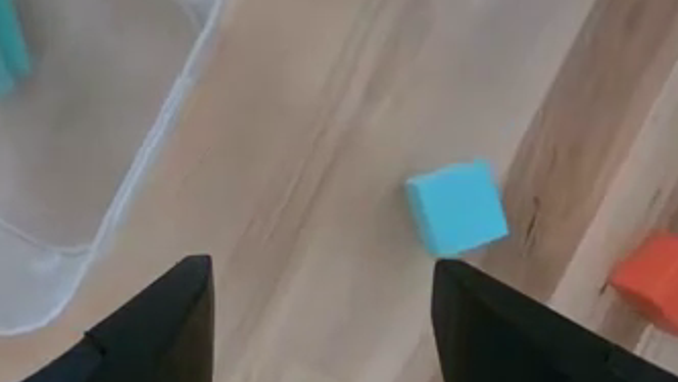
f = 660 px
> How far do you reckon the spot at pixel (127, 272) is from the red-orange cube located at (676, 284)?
about 0.218m
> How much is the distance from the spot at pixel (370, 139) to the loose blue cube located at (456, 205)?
about 0.046m
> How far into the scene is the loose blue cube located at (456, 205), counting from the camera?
about 0.256m
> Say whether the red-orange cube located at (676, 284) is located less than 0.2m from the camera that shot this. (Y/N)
N
